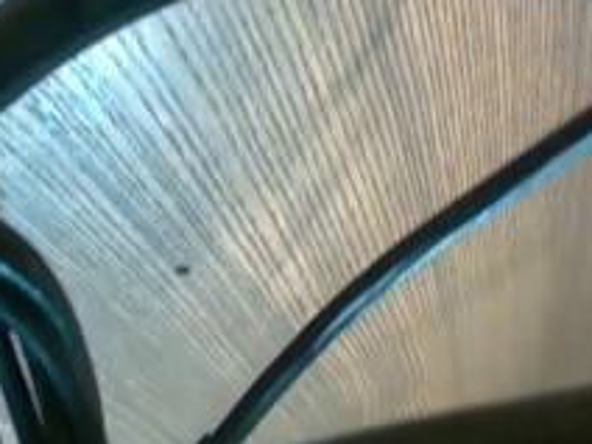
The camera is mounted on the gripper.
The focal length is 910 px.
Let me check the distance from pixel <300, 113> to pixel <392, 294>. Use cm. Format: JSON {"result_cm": 12.2}
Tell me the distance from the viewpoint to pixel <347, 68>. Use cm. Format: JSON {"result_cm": 21.6}
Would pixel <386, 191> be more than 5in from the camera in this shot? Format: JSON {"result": true}
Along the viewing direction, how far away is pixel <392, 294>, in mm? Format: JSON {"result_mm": 324}
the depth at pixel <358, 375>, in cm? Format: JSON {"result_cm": 36.9}
